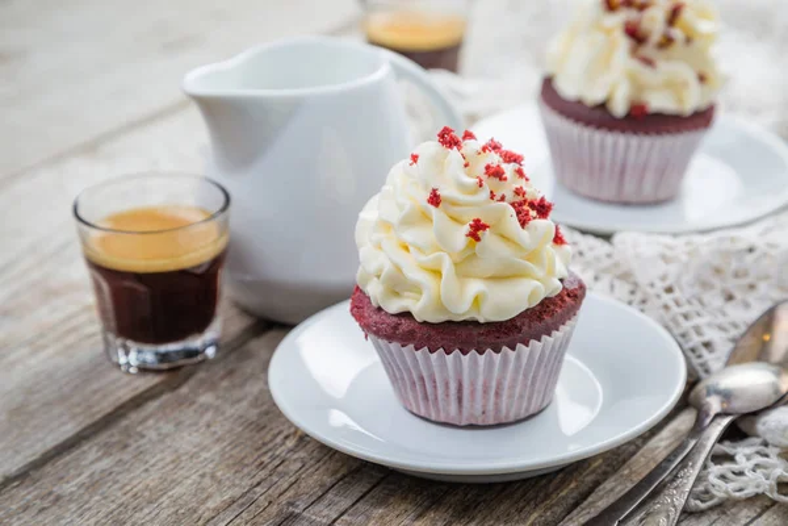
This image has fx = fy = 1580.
distance camera the white ceramic pitcher at (304, 161)
(Unit: cm) 58.2
Let me know the depth of the white saucer at (548, 441). (Unit: cm) 51.7
What is the depth value of the red paper cupcake liner at (477, 379), in cm? 52.0
Is the white buttercream frosting at (448, 234) in excess of 25 centimeters from the lens? Write 1 for yes and 0 for no. 1
How far away from the viewer does the glass of espresso at (155, 266) sit, in cm? 56.9
I'd like to know the distance between the white saucer at (548, 441) and the white buttercream frosting at (448, 234). (Unit: cm) 7.6
